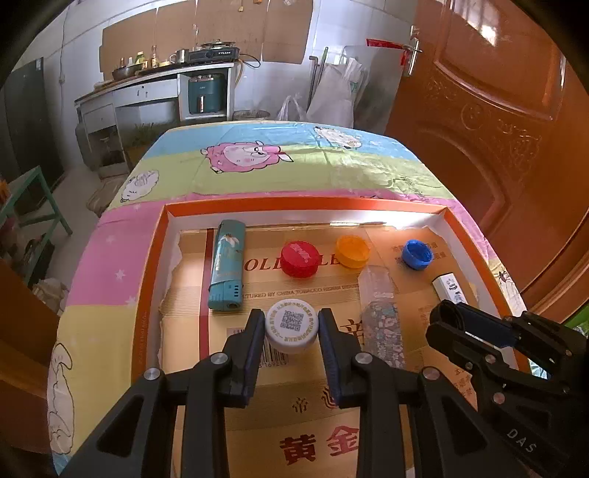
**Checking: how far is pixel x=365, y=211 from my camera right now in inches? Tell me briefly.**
8.2 in, roughly.

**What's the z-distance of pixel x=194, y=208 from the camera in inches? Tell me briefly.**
Roughly 6.8 in from the viewpoint.

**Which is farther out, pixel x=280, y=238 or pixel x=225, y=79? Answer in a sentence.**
Pixel x=225, y=79 sits farther back.

